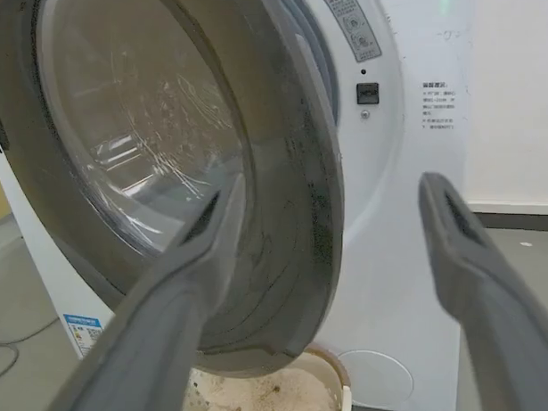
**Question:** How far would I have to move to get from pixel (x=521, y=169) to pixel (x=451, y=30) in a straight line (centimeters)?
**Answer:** about 67.4 cm

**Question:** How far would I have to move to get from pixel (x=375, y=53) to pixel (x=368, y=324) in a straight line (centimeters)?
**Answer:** about 33.5 cm

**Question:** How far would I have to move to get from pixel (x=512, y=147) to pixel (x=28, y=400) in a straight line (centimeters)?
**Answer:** about 103.5 cm

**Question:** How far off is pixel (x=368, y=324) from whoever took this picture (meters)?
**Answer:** about 0.557 m

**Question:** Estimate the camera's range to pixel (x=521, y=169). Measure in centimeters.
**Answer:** about 89.9 cm

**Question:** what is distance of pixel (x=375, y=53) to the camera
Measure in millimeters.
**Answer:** about 403 mm

